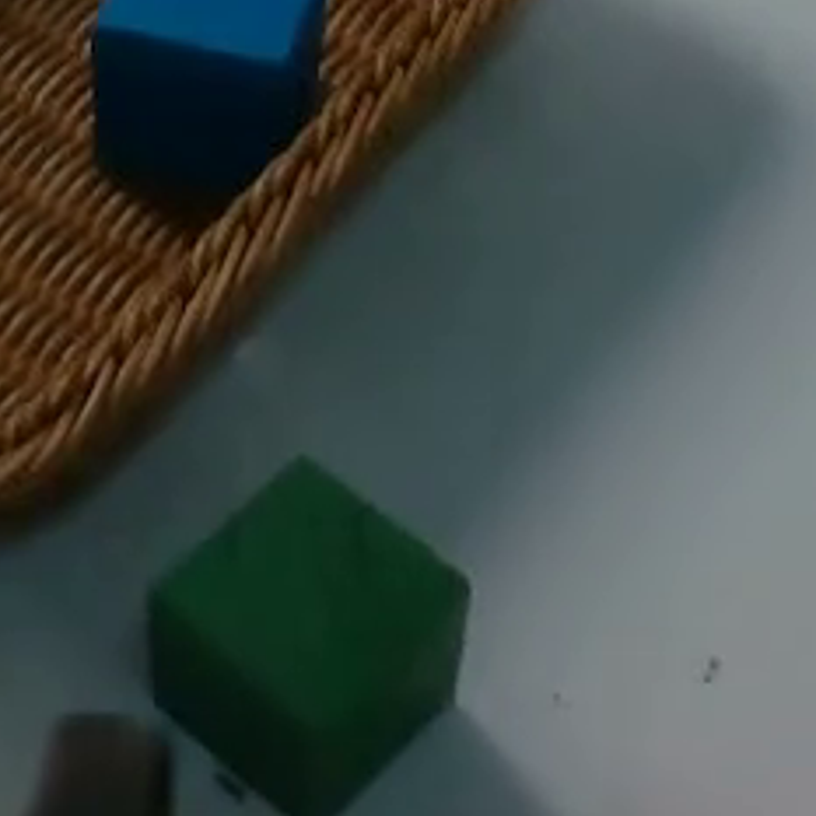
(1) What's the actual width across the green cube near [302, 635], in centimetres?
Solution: It measures about 6.6 centimetres.
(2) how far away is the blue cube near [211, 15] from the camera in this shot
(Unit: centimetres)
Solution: 53.2 centimetres or so.
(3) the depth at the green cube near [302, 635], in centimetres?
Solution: Approximately 44.0 centimetres.
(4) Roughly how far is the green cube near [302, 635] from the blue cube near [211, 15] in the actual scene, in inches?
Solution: roughly 6.6 inches
